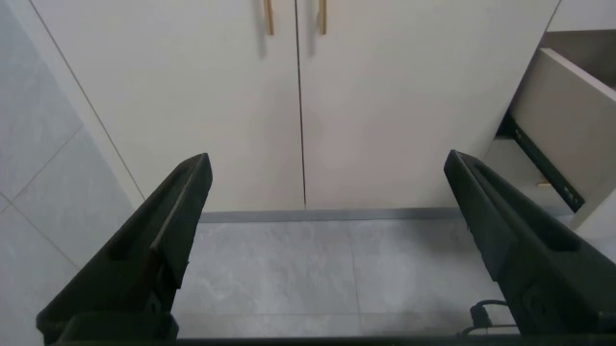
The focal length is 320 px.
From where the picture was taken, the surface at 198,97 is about 60 cm away.
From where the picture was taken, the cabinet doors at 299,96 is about 60 cm away.
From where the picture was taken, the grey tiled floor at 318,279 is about 83 cm away.
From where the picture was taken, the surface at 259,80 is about 58 cm away.
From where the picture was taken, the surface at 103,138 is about 66 cm away.
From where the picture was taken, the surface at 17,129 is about 48 cm away.
